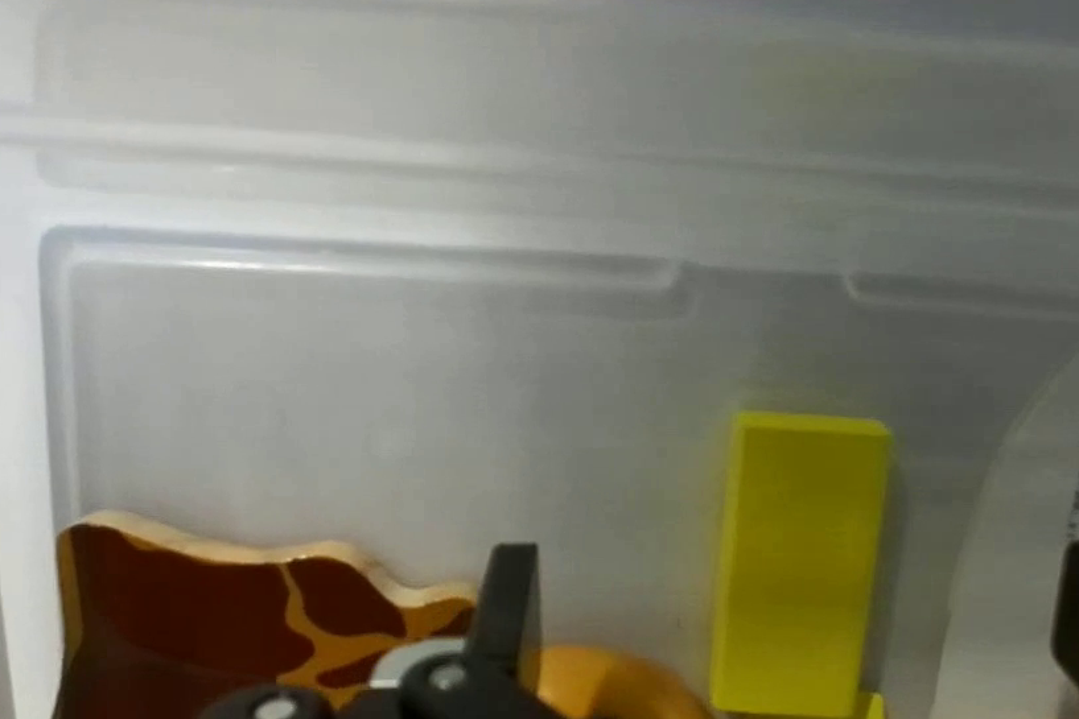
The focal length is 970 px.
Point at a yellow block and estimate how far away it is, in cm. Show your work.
Position in the image: (810, 459)
Endpoints: (779, 714), (815, 415)
Apparent size = √((815 − 779)² + (714 − 415)²) = 301 px
True size ≈ 6.3 cm
Distance = focal length × true size / apparent size = 970 × 6.3 / 301 = 20.3 cm
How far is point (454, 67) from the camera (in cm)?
18.2
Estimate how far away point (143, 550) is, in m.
0.189
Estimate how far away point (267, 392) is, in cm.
19.8
